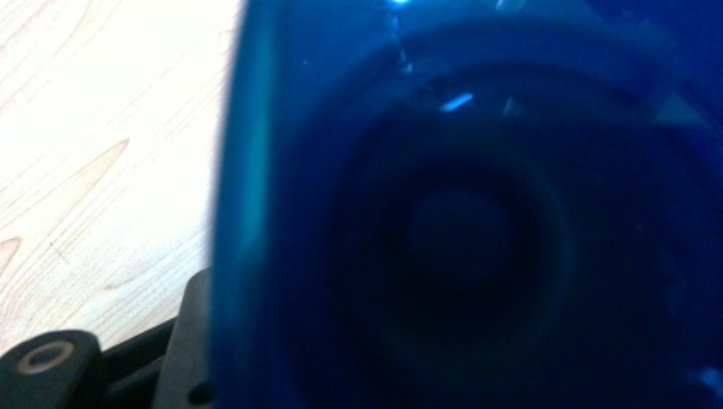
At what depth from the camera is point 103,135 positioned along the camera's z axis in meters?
0.190

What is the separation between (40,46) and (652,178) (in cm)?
32.5

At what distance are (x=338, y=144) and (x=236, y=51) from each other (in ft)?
0.244

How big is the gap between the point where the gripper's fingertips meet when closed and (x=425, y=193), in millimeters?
76

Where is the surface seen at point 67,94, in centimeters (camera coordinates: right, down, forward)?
(-15.5, -5.8, 19.3)

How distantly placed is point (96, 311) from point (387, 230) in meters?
0.147

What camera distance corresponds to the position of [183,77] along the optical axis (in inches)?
7.61

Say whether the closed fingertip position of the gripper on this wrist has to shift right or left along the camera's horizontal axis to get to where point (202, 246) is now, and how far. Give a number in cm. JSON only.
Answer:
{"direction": "left", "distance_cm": 8.8}

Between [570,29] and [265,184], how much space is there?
17.9cm

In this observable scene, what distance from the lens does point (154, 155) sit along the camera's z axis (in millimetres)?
188

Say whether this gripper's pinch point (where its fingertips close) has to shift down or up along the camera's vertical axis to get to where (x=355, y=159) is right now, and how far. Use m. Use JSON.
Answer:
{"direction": "up", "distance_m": 0.030}

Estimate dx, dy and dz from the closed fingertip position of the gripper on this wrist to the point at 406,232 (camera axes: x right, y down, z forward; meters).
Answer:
(0.012, 0.006, 0.069)

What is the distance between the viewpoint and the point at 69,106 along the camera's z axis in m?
0.192

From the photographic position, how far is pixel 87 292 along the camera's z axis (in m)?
0.179

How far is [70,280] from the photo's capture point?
7.09 inches

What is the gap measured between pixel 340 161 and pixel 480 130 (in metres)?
0.073

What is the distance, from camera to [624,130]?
7.37 inches

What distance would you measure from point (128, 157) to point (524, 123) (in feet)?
0.664

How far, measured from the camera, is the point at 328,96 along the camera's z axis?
0.631 ft

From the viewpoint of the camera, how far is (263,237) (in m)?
0.180

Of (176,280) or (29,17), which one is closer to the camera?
(176,280)

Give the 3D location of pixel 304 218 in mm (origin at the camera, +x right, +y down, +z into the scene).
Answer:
(-28, 7, 182)

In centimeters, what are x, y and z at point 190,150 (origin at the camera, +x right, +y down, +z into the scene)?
(-8.7, -2.8, 18.8)
